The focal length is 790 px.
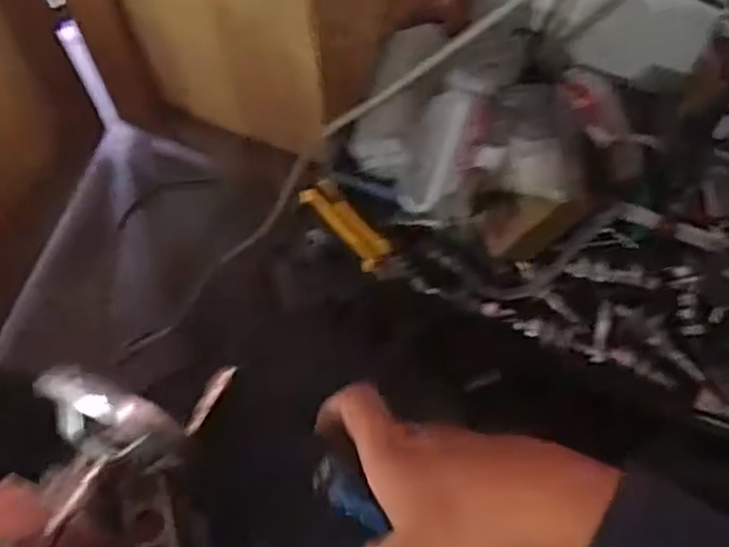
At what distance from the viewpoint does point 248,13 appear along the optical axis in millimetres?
1118

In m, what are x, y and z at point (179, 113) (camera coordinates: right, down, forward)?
(-0.330, -0.281, 1.436)

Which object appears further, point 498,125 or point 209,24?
point 209,24

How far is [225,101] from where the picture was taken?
1.327 metres

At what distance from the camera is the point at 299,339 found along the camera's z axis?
0.895 meters

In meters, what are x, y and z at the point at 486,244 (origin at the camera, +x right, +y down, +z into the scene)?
(0.110, -0.024, 0.713)

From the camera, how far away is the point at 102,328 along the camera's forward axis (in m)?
1.291

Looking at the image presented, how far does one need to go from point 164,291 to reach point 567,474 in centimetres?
114.8

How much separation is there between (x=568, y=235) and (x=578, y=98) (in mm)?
118

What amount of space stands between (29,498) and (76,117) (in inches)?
44.27

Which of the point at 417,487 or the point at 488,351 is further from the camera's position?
the point at 488,351

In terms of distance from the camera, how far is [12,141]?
1.227 m

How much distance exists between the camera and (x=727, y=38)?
691 millimetres

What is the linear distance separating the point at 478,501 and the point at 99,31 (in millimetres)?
1181

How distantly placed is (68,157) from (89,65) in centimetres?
16.4

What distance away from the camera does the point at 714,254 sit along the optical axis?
0.703 m

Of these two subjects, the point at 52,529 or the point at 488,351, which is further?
the point at 488,351

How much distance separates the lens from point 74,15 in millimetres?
1287

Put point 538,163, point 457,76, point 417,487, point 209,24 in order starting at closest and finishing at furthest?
point 417,487
point 538,163
point 457,76
point 209,24

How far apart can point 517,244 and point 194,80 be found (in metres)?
0.787

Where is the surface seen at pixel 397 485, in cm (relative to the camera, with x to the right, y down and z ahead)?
(1.6, 10.2, 37.0)

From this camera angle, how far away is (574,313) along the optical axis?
0.730 meters

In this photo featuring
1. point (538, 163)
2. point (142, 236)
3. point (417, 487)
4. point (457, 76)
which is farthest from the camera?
point (142, 236)
